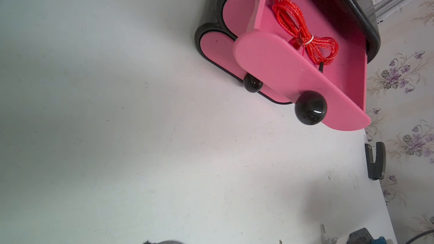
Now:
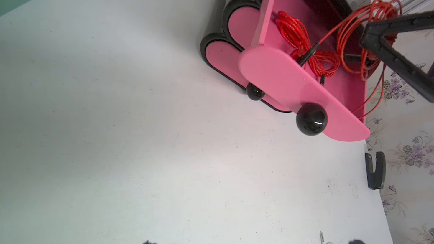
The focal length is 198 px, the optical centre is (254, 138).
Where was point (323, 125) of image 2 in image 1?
[322, 114]
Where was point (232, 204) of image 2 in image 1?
[232, 198]
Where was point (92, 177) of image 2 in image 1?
[87, 174]
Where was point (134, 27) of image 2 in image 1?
[126, 19]
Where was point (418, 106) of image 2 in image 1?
[417, 94]
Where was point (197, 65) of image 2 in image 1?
[192, 58]
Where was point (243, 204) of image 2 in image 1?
[244, 198]
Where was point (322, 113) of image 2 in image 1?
[322, 101]
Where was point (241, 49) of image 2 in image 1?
[236, 37]
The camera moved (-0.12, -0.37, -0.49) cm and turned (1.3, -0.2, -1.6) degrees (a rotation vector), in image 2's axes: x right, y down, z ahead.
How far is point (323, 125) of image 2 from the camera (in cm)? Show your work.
Match in image 1: (322, 114)
Lens distortion: small
Corrected for the turn = (322, 114) rotated by (-1.3, 0.2, 1.6) degrees = (323, 120)
Parallax in y = 120 - 125 = -5 px, too small to triangulate
Depth ≈ 18.9 cm
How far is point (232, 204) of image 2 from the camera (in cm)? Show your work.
Match in image 1: (232, 198)
Lens distortion: small, but non-square pixels can throw off triangulation
Depth ≈ 27.5 cm
